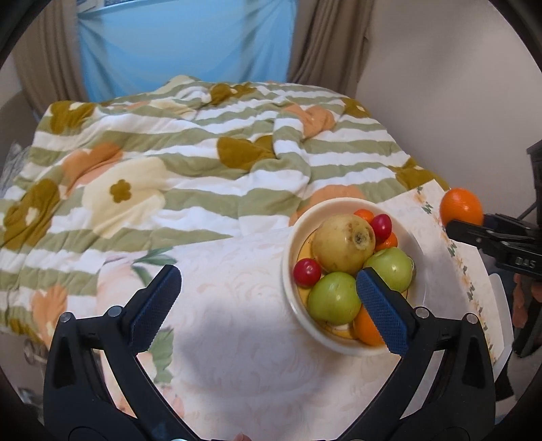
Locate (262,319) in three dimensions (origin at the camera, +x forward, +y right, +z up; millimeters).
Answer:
(201, -8, -119)

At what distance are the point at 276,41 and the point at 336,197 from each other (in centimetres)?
114.4

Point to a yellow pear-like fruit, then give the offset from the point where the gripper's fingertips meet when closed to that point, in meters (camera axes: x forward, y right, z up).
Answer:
(341, 244), offset (0.066, 0.071, -0.001)

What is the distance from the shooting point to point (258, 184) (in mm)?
499

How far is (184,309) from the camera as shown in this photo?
0.639ft

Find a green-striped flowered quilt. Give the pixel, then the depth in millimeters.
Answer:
[190,162], 546 millimeters

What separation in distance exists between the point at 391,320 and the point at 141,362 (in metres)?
0.239

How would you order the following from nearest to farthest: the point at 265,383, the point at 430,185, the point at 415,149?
the point at 265,383 < the point at 430,185 < the point at 415,149

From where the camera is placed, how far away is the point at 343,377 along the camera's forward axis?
0.163 meters

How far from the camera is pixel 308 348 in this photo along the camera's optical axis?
0.184 meters

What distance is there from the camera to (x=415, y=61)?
63.9cm

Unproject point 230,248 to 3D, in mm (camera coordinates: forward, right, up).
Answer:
(254, -49, -51)

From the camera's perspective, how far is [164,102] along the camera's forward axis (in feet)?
2.276

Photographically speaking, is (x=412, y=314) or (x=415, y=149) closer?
(x=412, y=314)

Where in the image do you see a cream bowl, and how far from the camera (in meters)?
(288, 244), 0.221 meters

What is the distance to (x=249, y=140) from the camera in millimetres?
663

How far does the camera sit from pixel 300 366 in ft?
0.562

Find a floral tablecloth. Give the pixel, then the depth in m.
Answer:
[220, 332], 0.186 m

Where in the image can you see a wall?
[441, 84]

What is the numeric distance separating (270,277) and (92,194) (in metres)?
0.541

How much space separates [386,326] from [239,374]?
16.9 cm

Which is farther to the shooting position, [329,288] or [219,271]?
[219,271]
